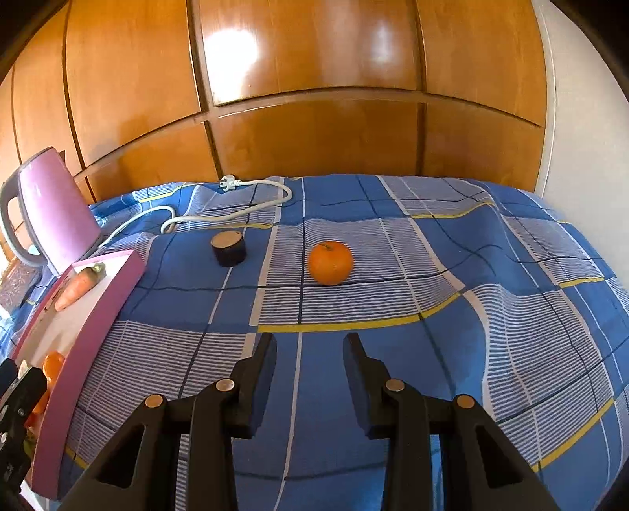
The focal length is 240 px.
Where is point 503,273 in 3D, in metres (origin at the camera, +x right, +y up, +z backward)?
(0.173, 0.001, -0.165)

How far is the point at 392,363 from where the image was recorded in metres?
0.148

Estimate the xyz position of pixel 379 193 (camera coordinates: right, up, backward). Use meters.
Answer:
(0.106, 0.123, -0.341)

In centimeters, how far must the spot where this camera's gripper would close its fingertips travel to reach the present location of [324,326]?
5.2

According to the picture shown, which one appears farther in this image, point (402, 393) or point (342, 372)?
point (342, 372)

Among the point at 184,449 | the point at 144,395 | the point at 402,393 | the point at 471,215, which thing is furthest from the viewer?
the point at 471,215

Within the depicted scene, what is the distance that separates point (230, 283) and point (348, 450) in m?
0.179

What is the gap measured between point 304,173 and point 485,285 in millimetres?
370

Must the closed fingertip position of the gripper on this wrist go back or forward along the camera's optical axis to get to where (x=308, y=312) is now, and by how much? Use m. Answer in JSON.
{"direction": "forward", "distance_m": 0.064}

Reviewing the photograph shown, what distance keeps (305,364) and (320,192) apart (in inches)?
10.67

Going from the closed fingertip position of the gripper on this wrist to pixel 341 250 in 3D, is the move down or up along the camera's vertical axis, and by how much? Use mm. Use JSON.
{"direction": "up", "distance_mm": 56}

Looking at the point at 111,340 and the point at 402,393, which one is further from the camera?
the point at 111,340

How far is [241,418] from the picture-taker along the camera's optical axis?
0.065 m

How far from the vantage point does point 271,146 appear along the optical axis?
394 millimetres

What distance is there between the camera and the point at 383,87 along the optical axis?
31.6cm

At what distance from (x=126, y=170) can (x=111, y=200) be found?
85 millimetres

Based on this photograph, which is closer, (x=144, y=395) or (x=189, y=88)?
(x=144, y=395)

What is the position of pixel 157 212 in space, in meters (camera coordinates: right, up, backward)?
(-0.294, 0.121, -0.390)

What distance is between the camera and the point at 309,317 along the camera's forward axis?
18.9 cm

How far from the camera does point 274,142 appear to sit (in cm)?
38.8

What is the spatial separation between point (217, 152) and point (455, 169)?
0.482m

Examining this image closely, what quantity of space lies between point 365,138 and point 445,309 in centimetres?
34.8

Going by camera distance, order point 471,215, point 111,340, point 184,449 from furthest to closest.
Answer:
1. point 471,215
2. point 111,340
3. point 184,449

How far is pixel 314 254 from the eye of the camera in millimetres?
205

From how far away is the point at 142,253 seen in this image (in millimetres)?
274

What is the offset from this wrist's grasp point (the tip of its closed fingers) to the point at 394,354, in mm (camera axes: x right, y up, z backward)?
(58, -19, -24)

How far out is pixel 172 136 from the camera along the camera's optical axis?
1.189ft
